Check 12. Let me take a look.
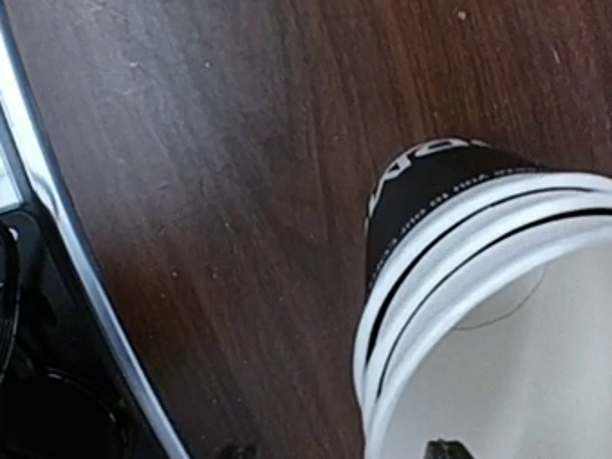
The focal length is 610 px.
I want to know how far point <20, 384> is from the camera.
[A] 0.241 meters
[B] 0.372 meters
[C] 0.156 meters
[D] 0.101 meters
[A]
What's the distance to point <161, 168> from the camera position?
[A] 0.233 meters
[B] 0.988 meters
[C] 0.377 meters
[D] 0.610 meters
[A]
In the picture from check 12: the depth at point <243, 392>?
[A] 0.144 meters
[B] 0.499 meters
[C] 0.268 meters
[C]
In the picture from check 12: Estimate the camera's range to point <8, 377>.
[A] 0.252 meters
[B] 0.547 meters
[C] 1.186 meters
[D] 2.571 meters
[A]
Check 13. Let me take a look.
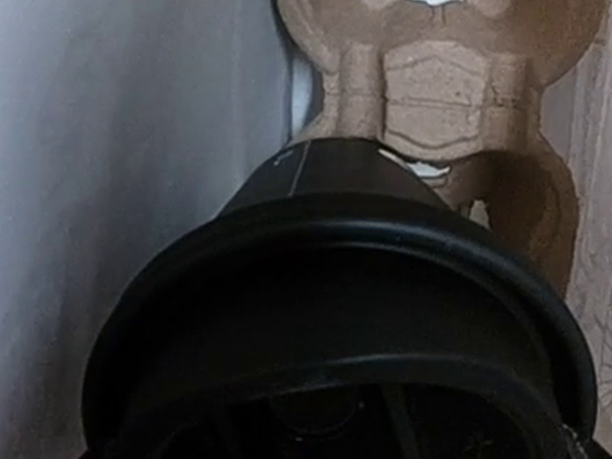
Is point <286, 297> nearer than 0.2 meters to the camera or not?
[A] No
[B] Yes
[B]
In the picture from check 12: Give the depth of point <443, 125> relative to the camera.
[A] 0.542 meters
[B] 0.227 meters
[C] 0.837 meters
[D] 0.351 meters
[B]
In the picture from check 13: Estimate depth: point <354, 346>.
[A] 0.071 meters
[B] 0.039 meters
[A]
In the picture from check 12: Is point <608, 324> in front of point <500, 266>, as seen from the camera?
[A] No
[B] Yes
[A]
